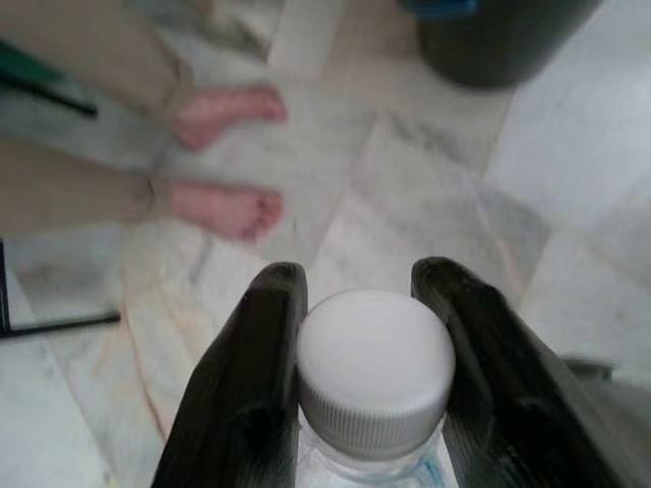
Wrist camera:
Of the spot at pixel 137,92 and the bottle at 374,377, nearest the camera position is the bottle at 374,377.
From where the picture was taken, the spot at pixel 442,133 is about 68.2 centimetres away.
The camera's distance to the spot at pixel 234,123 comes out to 76.8 centimetres.
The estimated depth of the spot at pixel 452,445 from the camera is 7.6 centimetres.
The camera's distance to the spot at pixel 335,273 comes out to 69.5 centimetres.
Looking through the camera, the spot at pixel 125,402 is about 78.0 centimetres away.
